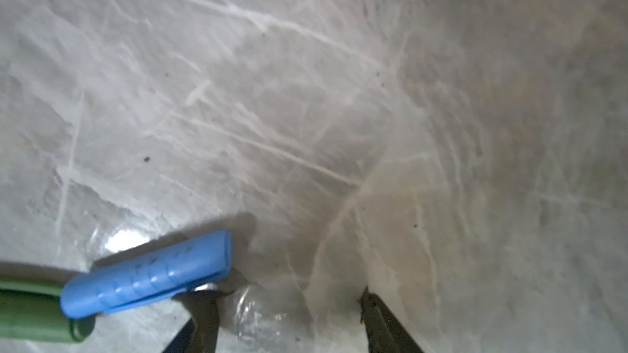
If the robot exchanged the positions of the blue pen cap at (x=147, y=276) and the dark green cap at (x=2, y=311), would the dark green cap at (x=2, y=311) appear on the left or right of the blue pen cap at (x=147, y=276)?
A: right B: left
A
To set a block down between the dark green cap at (x=2, y=311) and the blue pen cap at (x=147, y=276) in the image, which side of the blue pen cap at (x=147, y=276) should it go on, left or right?
A: right B: left
B
